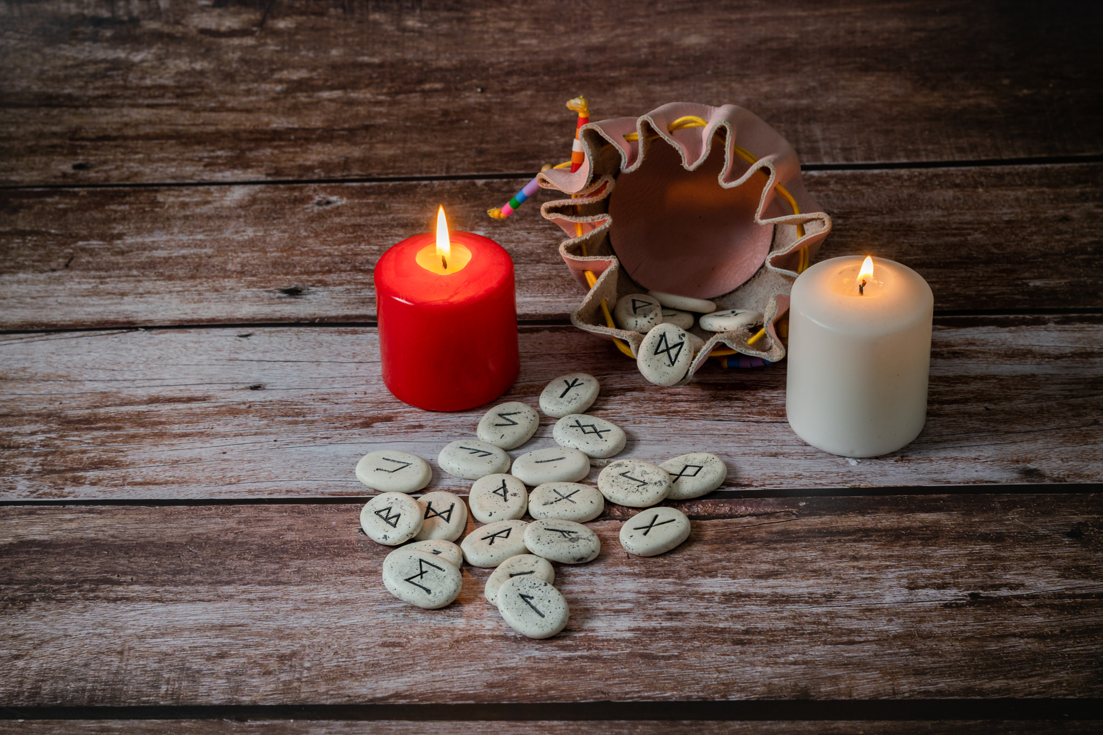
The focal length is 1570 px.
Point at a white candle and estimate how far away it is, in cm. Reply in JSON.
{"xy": [858, 357], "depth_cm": 59.2}
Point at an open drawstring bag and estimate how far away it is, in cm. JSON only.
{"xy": [686, 219], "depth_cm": 69.9}
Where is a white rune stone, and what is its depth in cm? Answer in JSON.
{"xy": [550, 466], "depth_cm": 61.7}
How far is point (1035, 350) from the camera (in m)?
0.673
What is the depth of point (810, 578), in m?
0.581
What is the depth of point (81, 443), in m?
0.645
